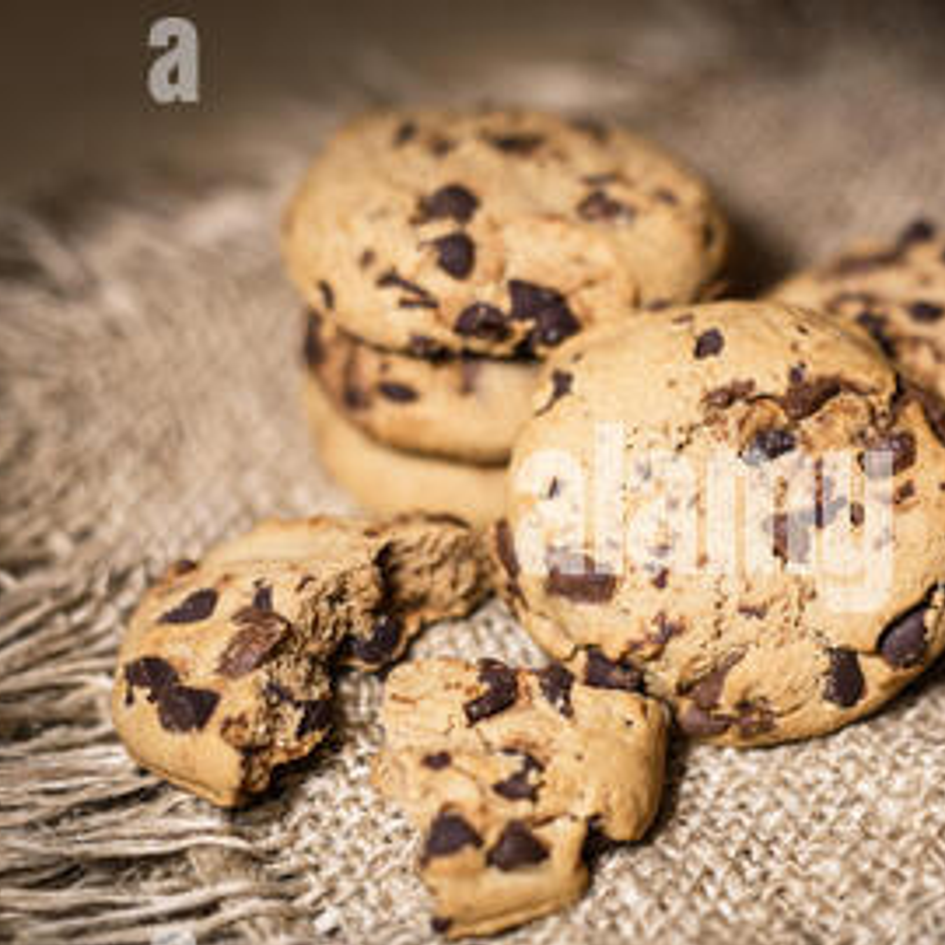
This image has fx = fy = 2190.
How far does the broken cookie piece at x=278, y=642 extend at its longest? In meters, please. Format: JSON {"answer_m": 0.055}
